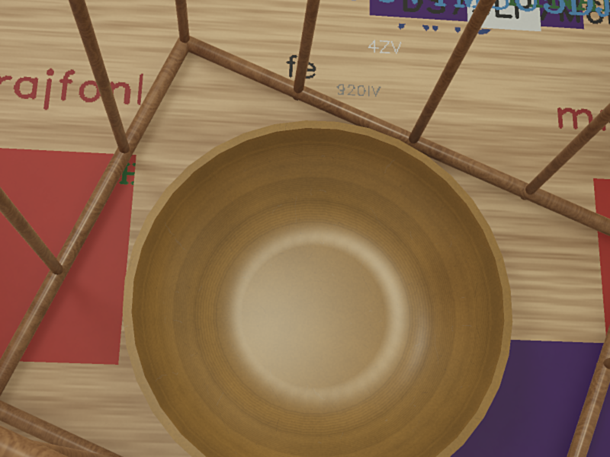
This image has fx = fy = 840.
(1) Please report the distance between the lens and the bowl near (317, 300).
Solution: 321 mm
(2) Please report the distance between the lens and point (401, 25).
Solution: 362 mm
(3) Please report the distance between the lens and point (166, 19).
Solution: 354 mm
(4) Please report the distance between the lens and point (334, 135).
Solution: 315 mm
(5) Please report the distance between the lens and point (489, 27).
Solution: 366 mm
(6) Please report the distance between the lens and point (220, 158).
Solution: 308 mm
(7) Can you tell if point (504, 285) is more than 600 mm away from the camera?
Solution: No
